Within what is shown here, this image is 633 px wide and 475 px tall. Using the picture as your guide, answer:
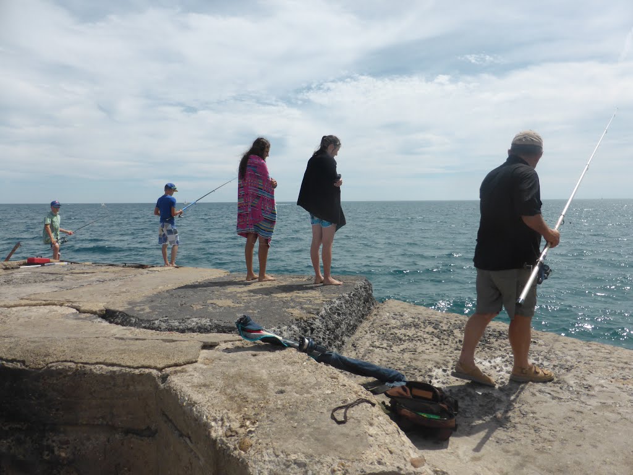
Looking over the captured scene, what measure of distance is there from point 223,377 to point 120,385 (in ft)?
1.73

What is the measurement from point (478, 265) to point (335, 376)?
53.9 inches

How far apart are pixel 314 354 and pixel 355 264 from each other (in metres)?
11.4

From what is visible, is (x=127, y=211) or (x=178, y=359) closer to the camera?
(x=178, y=359)

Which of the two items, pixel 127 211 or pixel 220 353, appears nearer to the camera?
pixel 220 353

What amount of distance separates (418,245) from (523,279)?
17.3 meters

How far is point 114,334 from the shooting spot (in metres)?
2.77

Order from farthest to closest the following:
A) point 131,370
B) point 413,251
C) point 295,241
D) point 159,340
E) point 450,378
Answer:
point 295,241, point 413,251, point 450,378, point 159,340, point 131,370

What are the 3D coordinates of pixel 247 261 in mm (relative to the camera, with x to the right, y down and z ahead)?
(-734, 260, 4562)

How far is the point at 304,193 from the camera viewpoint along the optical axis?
4223 mm

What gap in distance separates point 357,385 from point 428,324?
2158mm

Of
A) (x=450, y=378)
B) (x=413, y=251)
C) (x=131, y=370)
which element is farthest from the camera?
(x=413, y=251)

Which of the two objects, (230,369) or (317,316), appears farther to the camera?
(317,316)

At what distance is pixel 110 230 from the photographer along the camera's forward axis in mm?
31203

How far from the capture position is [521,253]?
2775 mm

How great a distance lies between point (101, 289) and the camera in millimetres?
4102

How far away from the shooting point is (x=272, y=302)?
11.5 ft

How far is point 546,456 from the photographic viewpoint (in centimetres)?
213

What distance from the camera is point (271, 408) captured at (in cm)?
181

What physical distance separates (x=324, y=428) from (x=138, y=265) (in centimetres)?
531

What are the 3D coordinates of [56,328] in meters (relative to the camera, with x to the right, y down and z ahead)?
(-1.75, 0.61, 2.88)

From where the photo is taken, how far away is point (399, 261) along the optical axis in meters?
14.5

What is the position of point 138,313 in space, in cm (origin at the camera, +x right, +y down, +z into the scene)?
(-132, 57, 319)
